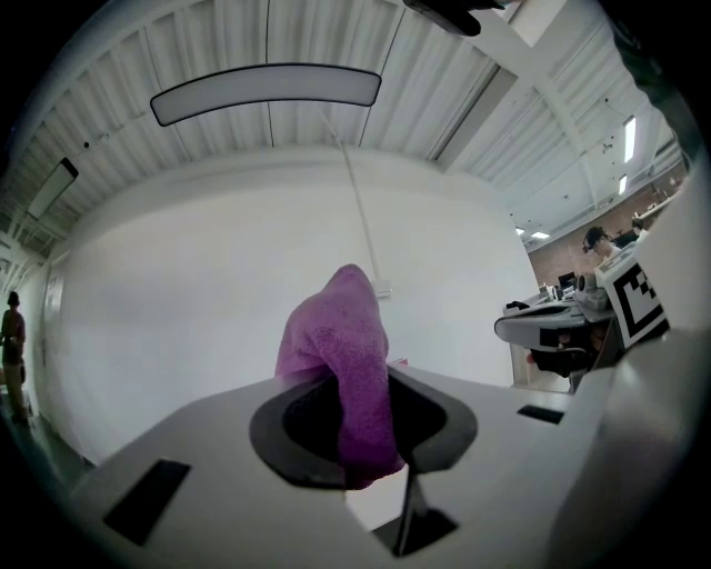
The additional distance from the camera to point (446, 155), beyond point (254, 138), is 41.3 cm.
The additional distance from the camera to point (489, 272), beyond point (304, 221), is 25.1 cm.
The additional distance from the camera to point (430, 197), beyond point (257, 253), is 46.5 cm.
